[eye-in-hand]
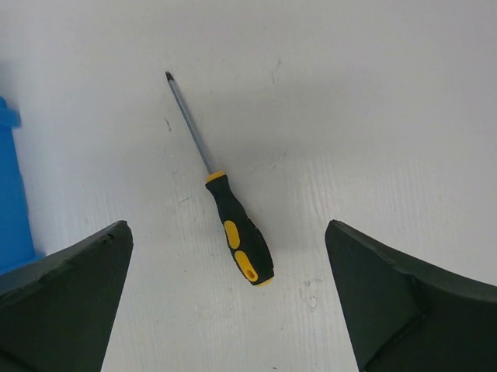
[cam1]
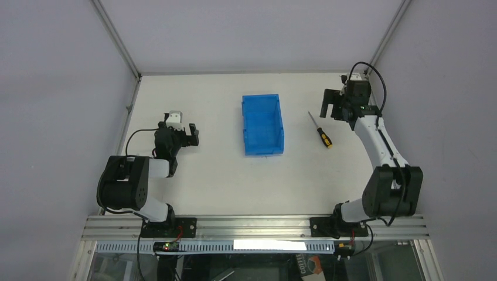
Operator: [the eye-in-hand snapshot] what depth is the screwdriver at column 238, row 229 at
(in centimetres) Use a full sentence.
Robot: The screwdriver at column 238, row 229 has a depth from the camera of 27.3 cm.
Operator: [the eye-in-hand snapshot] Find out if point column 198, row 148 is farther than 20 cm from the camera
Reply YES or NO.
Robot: YES
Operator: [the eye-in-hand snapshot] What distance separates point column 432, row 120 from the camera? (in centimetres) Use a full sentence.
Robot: In camera coordinates, point column 432, row 120 has a depth of 29.2 cm.
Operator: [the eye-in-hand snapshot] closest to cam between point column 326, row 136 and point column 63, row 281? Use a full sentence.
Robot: For point column 326, row 136 versus point column 63, row 281, closer to the camera is point column 63, row 281.
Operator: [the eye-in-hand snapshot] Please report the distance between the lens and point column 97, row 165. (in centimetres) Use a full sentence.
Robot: The range from the camera to point column 97, row 165 is 29.8 cm.
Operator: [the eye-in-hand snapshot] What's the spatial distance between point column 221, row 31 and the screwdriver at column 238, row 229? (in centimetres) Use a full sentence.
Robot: The vector from point column 221, row 31 to the screwdriver at column 238, row 229 has a length of 17.2 cm.
